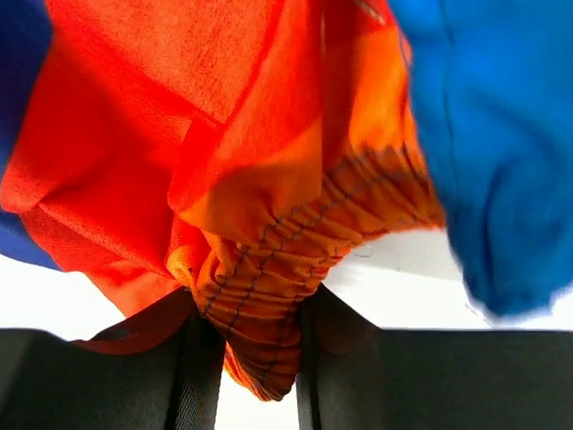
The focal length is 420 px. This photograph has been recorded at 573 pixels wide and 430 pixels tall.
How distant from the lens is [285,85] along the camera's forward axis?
0.102 m

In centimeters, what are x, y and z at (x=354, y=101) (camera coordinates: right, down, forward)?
(1.7, -2.8, 10.2)

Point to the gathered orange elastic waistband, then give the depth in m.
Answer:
(268, 305), 0.108 m

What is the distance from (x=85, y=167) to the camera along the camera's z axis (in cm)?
15.2

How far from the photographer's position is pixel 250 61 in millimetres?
115

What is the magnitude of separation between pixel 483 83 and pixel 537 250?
43 millimetres

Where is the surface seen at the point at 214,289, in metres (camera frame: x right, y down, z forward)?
(-0.018, 0.019, 0.102)

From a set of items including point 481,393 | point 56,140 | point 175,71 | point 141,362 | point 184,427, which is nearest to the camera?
point 481,393

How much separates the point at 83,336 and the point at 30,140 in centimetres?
17.6

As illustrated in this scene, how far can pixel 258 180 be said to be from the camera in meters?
0.104

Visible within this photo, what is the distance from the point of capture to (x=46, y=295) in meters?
0.270

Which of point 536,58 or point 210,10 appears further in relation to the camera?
point 210,10

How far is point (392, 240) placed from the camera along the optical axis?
139mm

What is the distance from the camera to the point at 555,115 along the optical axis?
94 mm

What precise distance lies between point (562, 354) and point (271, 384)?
9.8 centimetres

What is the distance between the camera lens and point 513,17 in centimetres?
8.9

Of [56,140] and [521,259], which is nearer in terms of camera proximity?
[521,259]

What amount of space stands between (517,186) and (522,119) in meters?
0.016
